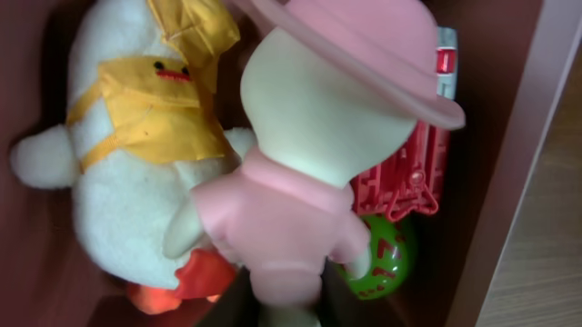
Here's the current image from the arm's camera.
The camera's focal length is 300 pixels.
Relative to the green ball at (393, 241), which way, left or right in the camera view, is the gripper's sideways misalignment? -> left
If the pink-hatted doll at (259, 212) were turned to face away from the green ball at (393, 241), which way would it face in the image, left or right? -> left
